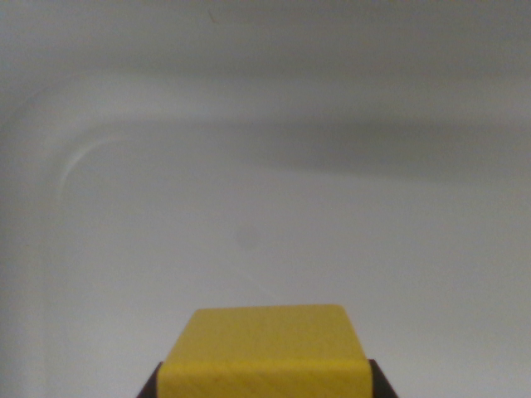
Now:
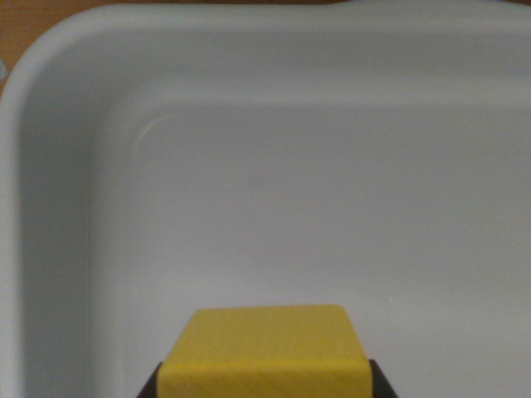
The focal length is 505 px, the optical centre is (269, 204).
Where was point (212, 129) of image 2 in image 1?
[178, 159]
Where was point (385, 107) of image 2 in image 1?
[457, 124]
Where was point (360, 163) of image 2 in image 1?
[416, 214]
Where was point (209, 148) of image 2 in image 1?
[173, 189]
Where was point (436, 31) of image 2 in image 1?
out of view
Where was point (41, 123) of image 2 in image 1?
out of view
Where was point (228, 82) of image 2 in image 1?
[203, 84]
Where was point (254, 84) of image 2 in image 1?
[245, 87]
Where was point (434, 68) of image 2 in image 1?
out of view
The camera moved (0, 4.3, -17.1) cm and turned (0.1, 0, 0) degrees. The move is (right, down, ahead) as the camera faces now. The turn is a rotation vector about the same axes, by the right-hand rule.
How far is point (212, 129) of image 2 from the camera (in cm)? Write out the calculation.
In image 1: (178, 159)
Lens distortion: small
Corrected for the turn = (178, 159) rotated by (-0.1, 0, 0) degrees = (178, 160)
Disparity in x = 178 - 212 = -34 px
Pixels from centre = 178 - 269 = -91 px
Depth = (focal length * move right - pixels from centre * move ahead) / disparity = (505 * 0 - (-91) * (-17.1)) / (-34) = (0 - 1556.1) / (-34) = -1556.1 / (-34) = 45.8 cm
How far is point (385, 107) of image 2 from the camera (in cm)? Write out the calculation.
In image 1: (457, 124)
Lens distortion: small
Corrected for the turn = (457, 124) rotated by (-0.1, 0, 0) degrees = (457, 125)
Disparity in x = 457 - 385 = 72 px
Pixels from centre = 457 - 269 = 188 px
Depth = (focal length * move right - pixels from centre * move ahead) / disparity = (505 * 0 - 188 * (-17.1)) / 72 = (0 - (-3214.8)) / 72 = 3214.8 / 72 = 44.7 cm
